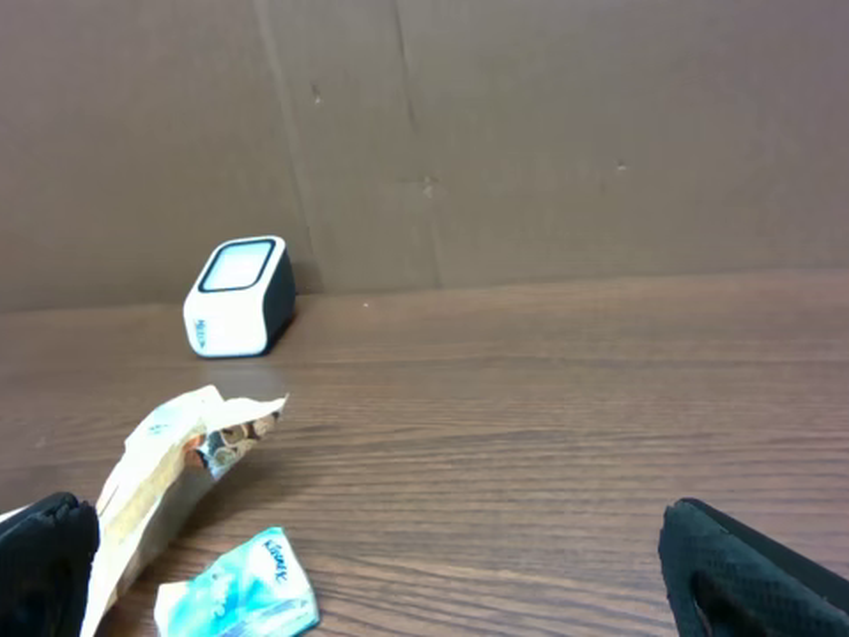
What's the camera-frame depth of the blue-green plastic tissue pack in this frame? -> 28.2 centimeters
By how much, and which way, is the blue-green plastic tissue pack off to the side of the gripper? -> left: 7.0 centimeters
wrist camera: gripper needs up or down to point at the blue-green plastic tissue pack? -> down
